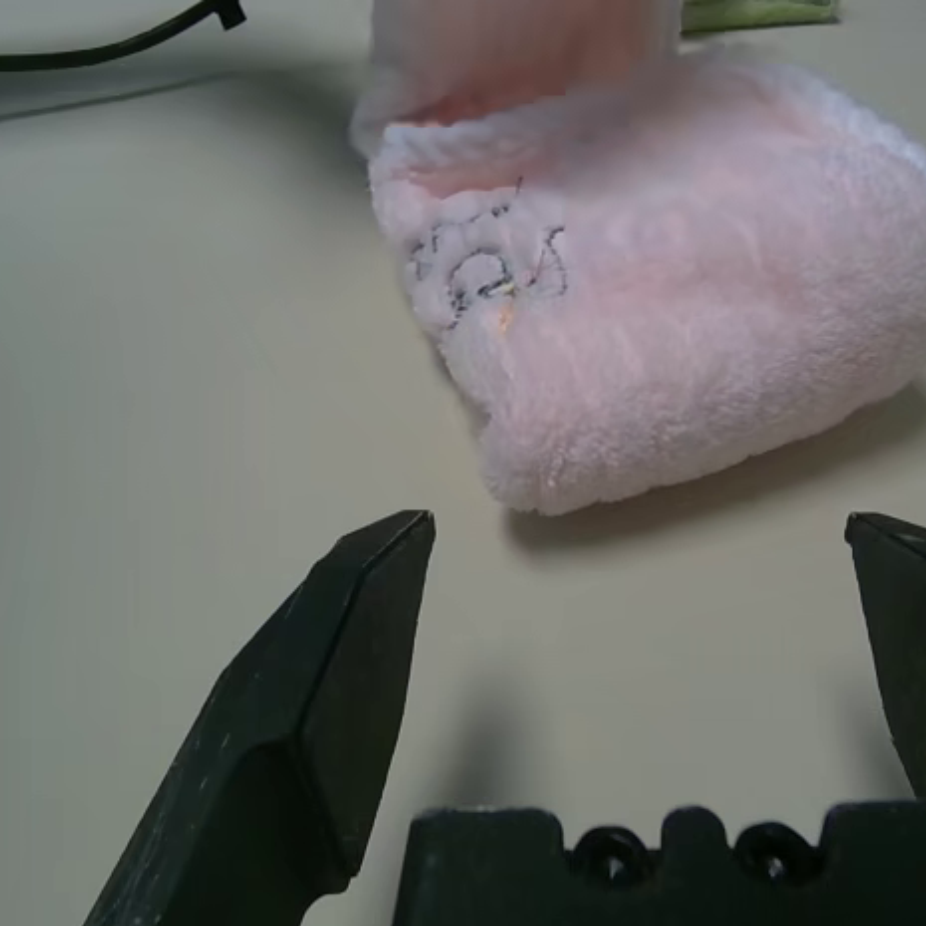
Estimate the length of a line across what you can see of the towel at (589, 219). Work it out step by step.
Actual span: about 13.2 cm
Endpoints: (405, 288), (873, 114)
Span in pixels = sqrt((873 - 405)^2 + (288 - 114)^2) = 499 px
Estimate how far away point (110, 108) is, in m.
0.29
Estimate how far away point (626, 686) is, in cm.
15.5
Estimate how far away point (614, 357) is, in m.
0.17
